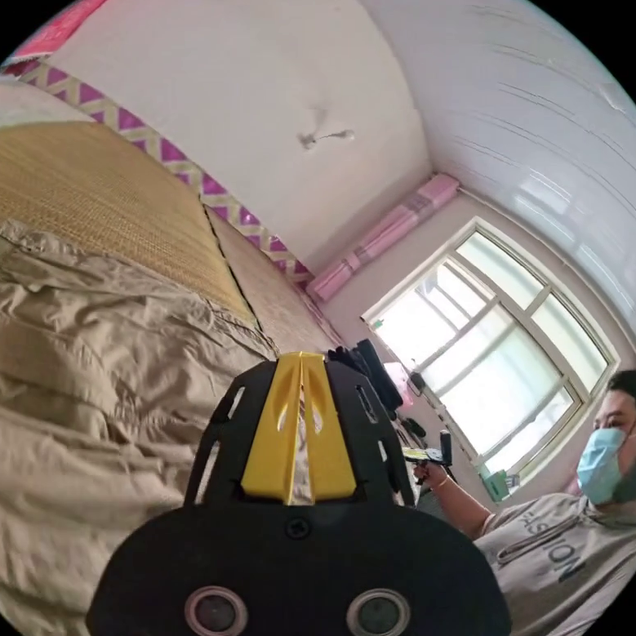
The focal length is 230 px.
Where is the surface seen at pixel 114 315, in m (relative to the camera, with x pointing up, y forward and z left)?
(0.016, 0.273, 0.314)

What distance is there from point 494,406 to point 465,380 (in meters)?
0.535

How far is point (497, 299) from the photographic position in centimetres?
277.1

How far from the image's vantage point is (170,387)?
11.90 inches

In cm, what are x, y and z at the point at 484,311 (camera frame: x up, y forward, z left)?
(16.9, 281.7, -237.5)

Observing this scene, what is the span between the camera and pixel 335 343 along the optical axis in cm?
240.2

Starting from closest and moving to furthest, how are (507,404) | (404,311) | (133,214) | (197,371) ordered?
(197,371) → (133,214) → (507,404) → (404,311)

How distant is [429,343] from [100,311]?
11.147 feet

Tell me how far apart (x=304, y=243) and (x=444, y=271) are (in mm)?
2219

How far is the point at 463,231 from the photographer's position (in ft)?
10.607

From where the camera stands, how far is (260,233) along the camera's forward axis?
9.483 ft

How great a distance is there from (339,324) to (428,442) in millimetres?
2055

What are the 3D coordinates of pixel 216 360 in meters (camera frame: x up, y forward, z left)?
(-0.086, 0.455, 0.216)

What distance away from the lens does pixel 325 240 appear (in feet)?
11.619

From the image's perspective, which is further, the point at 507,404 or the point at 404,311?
the point at 404,311

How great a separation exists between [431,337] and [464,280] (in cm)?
107.6

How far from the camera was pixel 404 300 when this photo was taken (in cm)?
343.9

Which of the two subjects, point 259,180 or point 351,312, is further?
point 351,312

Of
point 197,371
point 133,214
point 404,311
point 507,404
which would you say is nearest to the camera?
point 197,371

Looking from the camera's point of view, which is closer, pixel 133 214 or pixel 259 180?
pixel 133 214

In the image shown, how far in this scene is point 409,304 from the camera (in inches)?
133.43

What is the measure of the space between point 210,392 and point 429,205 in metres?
4.118

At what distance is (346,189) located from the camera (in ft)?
10.088
